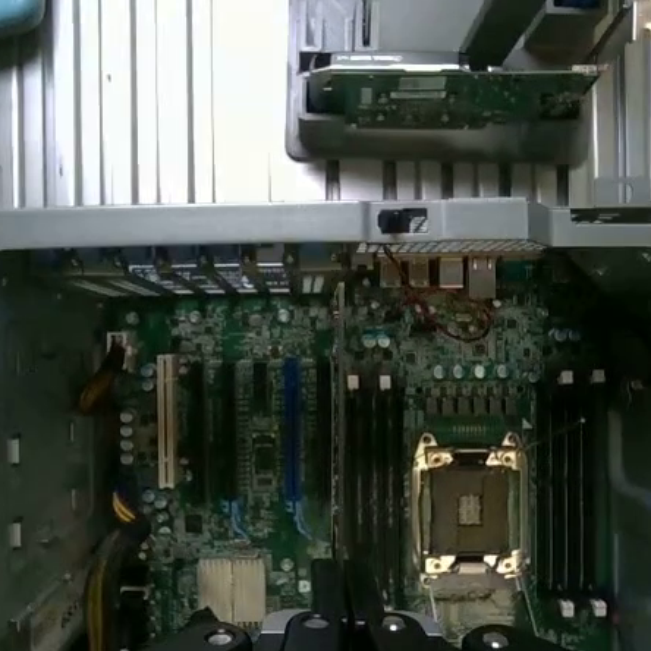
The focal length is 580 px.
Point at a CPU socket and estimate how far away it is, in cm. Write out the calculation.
Position in the image: (466, 490)
Opposite edges: (469, 447), (469, 574)
Span in the image = 574 − 447 = 127 px
Actual span ≈ 8.2 cm
Distance = focal length × actual span / span in the image = 580 × 8.2 / 127 = 37.4 cm
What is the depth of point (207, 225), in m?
0.231
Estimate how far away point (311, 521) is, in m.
0.384
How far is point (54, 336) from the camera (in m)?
0.307
